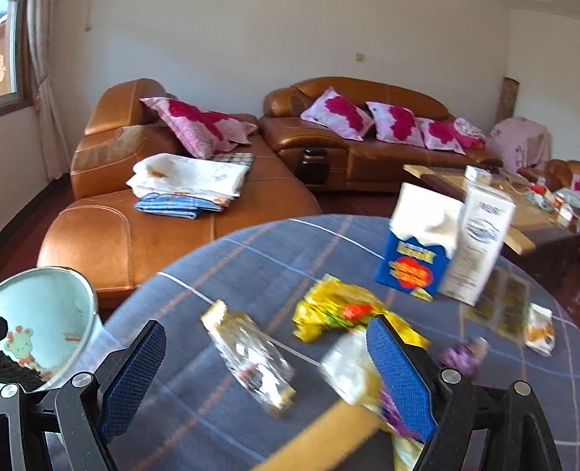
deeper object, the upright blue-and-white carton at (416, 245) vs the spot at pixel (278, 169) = the spot at pixel (278, 169)
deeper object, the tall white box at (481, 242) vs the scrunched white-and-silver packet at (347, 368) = the tall white box
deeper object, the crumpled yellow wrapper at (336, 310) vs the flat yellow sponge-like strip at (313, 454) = the crumpled yellow wrapper
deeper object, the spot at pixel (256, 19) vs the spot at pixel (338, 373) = the spot at pixel (256, 19)
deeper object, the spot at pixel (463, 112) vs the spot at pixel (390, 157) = the spot at pixel (463, 112)
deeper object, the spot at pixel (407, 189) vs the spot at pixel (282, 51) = the spot at pixel (282, 51)
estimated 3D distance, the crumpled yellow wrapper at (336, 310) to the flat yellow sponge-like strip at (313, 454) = 12.1 centimetres
